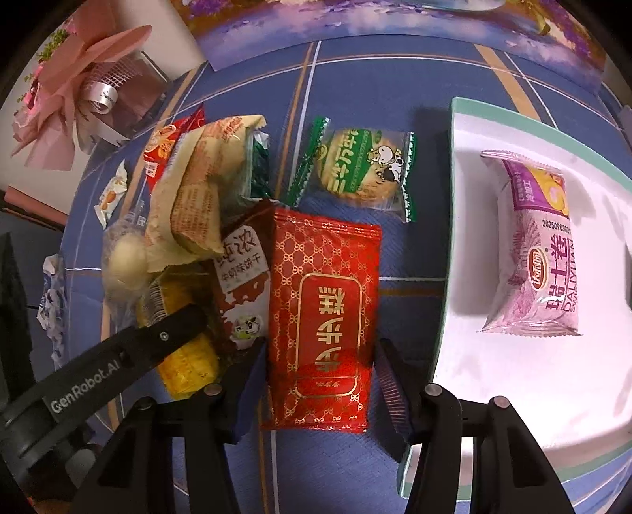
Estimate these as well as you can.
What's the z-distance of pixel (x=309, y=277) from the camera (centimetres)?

11.3 centimetres

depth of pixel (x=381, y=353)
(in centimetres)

10.3 centimetres

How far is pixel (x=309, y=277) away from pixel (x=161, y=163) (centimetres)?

15.5 centimetres

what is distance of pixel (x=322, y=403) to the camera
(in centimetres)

10.7 centimetres

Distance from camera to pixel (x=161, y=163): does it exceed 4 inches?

yes

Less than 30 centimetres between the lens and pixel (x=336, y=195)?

yes

